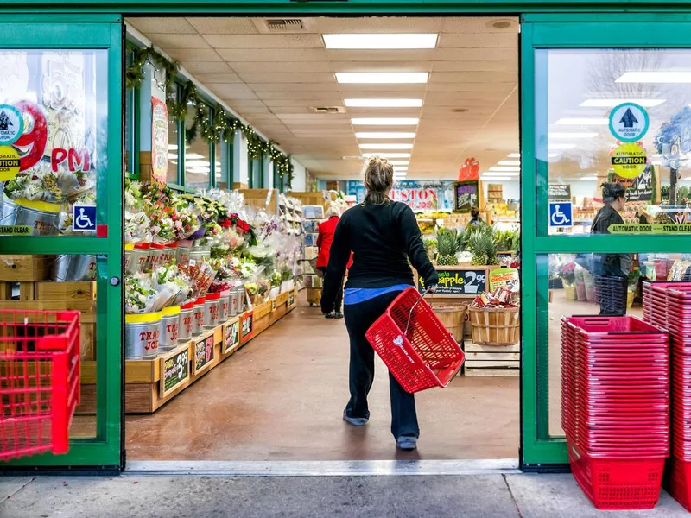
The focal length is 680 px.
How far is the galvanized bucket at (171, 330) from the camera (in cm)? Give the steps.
Endpoints: (171, 306), (168, 350)
True span ≈ 31.9 cm
Span in pixels = √((171 - 168)² + (350 - 306)²) = 44 px
Distance from the camera = focal length × true span / span in pixels = 680 × 31.9 / 44 = 493.0 cm
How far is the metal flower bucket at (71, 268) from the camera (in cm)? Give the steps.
Endpoints: (52, 268), (95, 268)
True span ≈ 27.2 cm
Span in pixels = 95 - 52 = 43 px
Distance from the camera = focal length × true span / span in pixels = 680 × 27.2 / 43 = 430.1 cm
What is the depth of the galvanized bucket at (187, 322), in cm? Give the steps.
Endpoints: (186, 302), (185, 341)
True span ≈ 30.5 cm
Span in pixels = √((186 - 185)² + (341 - 302)²) = 39 px
Distance from the camera = focal length × true span / span in pixels = 680 × 30.5 / 39 = 531.8 cm
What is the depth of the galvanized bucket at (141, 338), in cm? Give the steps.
Endpoints: (142, 313), (142, 358)
True span ≈ 30.8 cm
Span in pixels = 358 - 313 = 45 px
Distance from the camera = focal length × true span / span in pixels = 680 × 30.8 / 45 = 465.4 cm
